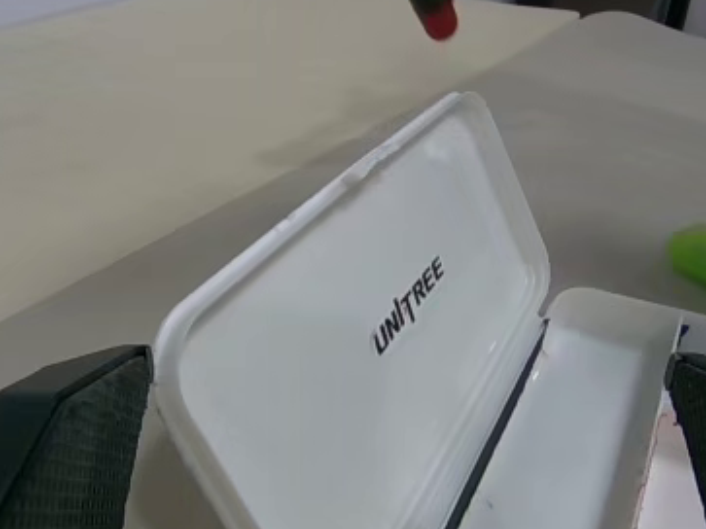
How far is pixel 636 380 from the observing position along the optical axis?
0.250 m

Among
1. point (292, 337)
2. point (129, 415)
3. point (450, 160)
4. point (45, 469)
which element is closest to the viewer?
point (45, 469)

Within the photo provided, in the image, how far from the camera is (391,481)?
174 millimetres

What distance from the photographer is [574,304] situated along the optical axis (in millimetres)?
266

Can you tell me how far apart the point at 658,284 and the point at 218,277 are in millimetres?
223

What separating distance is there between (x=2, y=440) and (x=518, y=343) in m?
0.197

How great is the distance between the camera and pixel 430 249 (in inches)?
8.35

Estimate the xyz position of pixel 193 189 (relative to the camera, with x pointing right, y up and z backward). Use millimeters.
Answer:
(-79, 37, -387)

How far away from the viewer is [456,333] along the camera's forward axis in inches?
8.45

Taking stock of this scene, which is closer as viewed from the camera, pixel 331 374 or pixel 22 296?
pixel 331 374

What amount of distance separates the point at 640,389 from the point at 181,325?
0.170 metres

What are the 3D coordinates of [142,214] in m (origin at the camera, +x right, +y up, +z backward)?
(-0.097, 0.023, -0.360)

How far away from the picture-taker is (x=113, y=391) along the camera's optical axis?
0.089 metres

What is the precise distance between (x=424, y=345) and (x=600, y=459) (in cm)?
6.5

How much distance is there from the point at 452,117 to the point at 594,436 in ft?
0.345

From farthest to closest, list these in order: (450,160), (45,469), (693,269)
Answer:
(693,269), (450,160), (45,469)

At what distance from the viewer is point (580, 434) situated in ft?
0.738

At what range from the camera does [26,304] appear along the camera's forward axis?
293 mm

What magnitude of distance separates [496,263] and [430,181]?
0.135 feet

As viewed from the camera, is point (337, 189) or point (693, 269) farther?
point (693, 269)

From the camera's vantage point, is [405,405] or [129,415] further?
[405,405]

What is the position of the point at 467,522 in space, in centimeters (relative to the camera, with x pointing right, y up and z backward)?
(2.9, -6.6, -19.1)

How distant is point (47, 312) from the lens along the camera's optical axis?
0.287 metres
